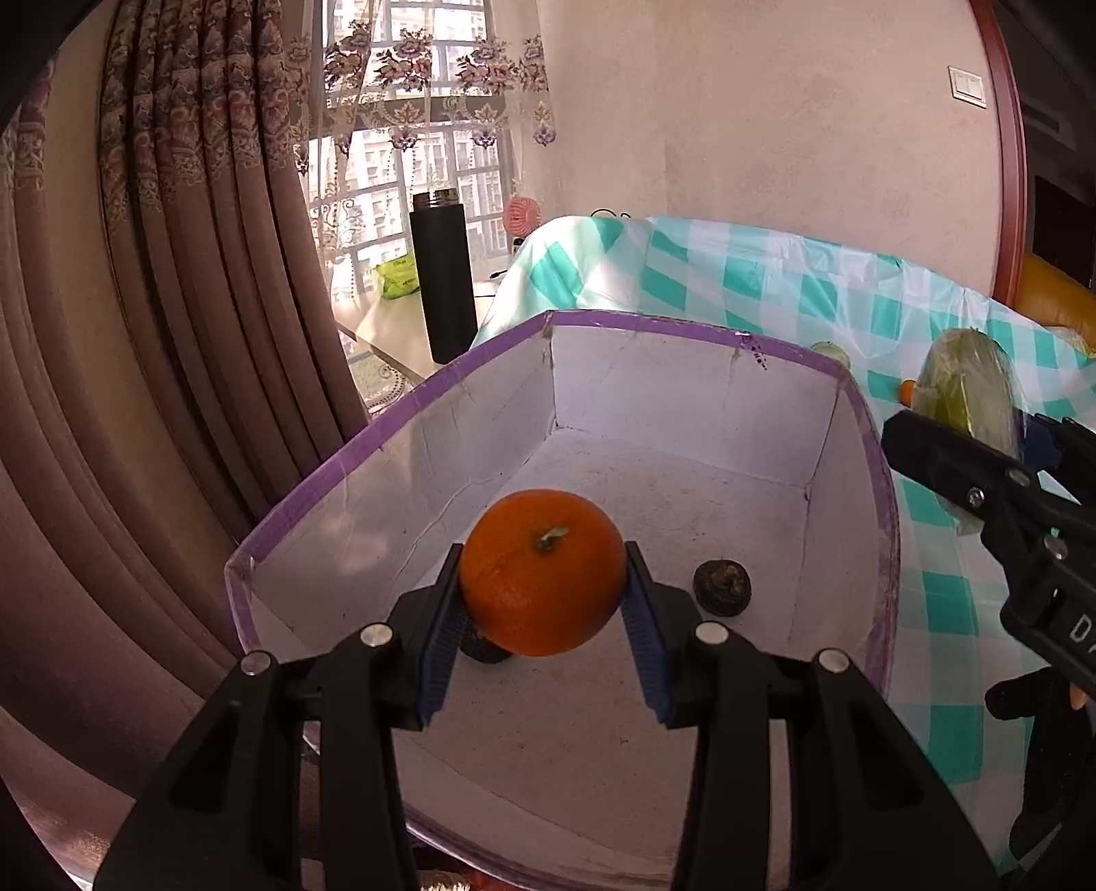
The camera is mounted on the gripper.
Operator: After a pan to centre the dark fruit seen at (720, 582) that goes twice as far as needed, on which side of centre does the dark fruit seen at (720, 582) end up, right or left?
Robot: Left.
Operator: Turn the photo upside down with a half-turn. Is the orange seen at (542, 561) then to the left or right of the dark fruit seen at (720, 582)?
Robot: Right.
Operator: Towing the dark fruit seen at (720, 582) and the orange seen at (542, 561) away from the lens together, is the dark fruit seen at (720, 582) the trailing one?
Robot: No.
